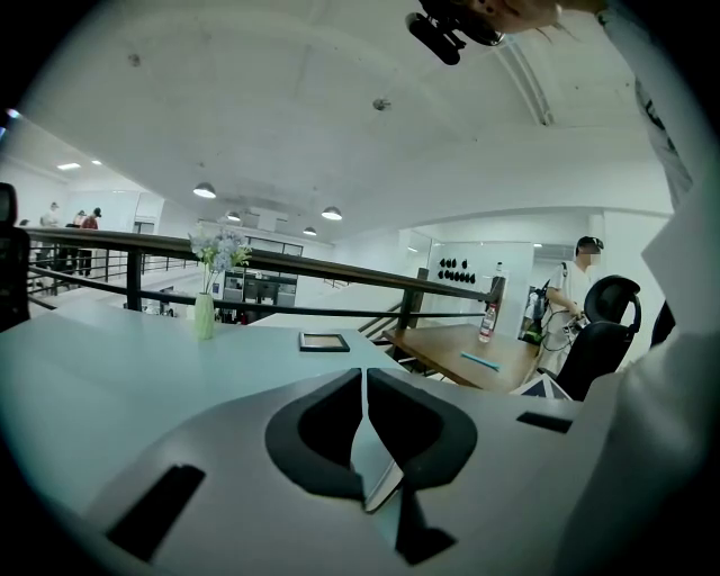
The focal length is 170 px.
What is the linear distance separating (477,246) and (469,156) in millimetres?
2177

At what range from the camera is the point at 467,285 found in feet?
12.503

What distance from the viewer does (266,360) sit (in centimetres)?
36.5

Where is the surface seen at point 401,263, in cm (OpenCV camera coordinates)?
(93.1, -54.2, 395.5)

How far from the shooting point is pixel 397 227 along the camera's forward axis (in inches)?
147.20

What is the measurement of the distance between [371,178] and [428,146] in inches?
58.75

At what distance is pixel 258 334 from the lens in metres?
0.480

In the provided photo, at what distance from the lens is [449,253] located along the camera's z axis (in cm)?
429.1

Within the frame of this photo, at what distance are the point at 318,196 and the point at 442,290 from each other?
4668 millimetres

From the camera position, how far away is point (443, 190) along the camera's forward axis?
8.553ft

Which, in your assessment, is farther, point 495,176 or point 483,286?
point 483,286

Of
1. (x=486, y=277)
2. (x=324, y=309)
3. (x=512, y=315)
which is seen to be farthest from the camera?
(x=486, y=277)

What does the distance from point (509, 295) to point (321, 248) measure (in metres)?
6.290

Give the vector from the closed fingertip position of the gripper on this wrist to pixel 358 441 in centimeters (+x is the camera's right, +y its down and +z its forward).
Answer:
(-1.3, 18.3, 9.5)

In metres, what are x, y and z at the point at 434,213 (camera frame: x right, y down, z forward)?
(1.318, -1.330, 2.796)

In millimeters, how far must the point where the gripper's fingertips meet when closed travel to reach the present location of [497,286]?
2349

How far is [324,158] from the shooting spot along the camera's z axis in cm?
298.7

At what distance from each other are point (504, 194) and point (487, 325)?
2.120m

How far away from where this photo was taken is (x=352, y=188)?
159.01 inches

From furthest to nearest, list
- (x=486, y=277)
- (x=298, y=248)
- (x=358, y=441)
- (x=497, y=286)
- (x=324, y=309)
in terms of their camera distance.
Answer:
(x=298, y=248), (x=486, y=277), (x=497, y=286), (x=324, y=309), (x=358, y=441)

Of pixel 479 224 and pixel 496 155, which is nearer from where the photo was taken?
pixel 496 155

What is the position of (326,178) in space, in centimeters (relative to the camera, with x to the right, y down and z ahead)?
(-85.5, -264.3, 368.6)

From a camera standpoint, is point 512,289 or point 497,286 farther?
point 512,289

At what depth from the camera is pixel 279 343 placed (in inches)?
18.26

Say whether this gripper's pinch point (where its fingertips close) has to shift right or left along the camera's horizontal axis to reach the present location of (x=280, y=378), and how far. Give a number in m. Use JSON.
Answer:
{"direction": "left", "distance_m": 0.181}

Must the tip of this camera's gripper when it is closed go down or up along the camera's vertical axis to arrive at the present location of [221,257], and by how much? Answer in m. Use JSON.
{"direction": "up", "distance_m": 0.120}

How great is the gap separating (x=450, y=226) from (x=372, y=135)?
2947 mm
